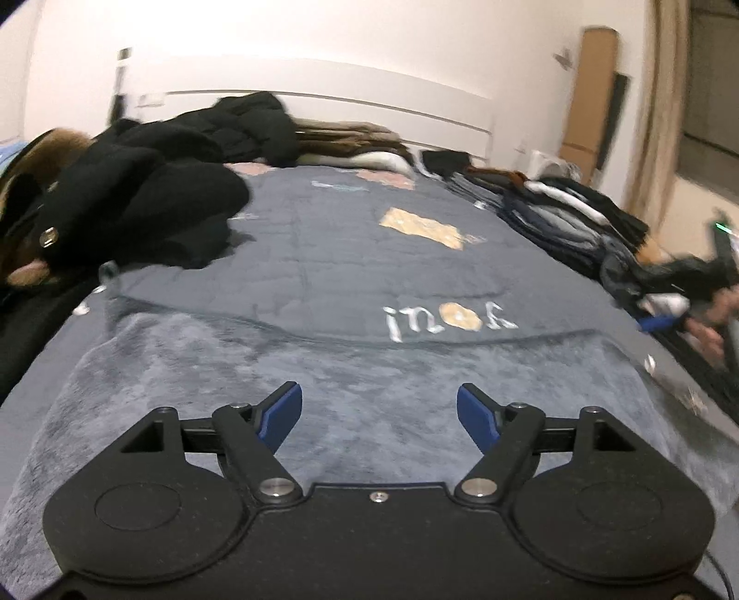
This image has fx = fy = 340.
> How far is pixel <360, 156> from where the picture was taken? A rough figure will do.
around 133 cm
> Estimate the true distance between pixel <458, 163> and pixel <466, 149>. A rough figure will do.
around 19 cm
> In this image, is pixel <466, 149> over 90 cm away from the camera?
yes
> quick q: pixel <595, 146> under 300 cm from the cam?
yes
